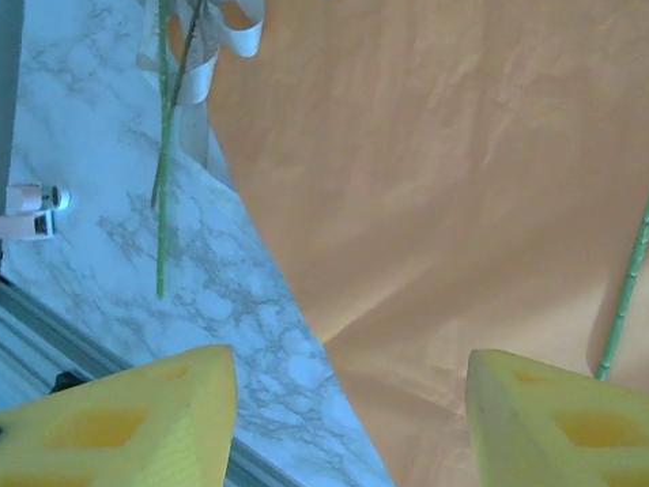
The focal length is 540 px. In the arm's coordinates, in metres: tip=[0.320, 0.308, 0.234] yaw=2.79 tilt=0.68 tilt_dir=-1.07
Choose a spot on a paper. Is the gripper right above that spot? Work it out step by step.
Paper: at (444, 129)
Spot straight below the gripper: (571, 236)
Error right in the image ≈ -0.069 m
Error up in the image ≈ 0.057 m
Image right, in the arm's axes = (cos(yaw), sin(yaw)) = (cos(2.79), sin(2.79)) = (-0.939, 0.344)
Image up, in the arm's axes = (-sin(yaw), cos(yaw)) = (-0.344, -0.939)
Move = error right * image right + error up * image up = -0.069 * (-0.939, 0.344) + 0.057 * (-0.344, -0.939) = (0.045, -0.077) m
Goal = tip + move = (0.320, 0.308) + (0.045, -0.077) = (0.365, 0.231) m
Distance to move = sqrt(0.045^2 + (-0.077)^2) = 0.089 m
Lined up (within 0.02 m)? 0.089 >= 0.02, so no
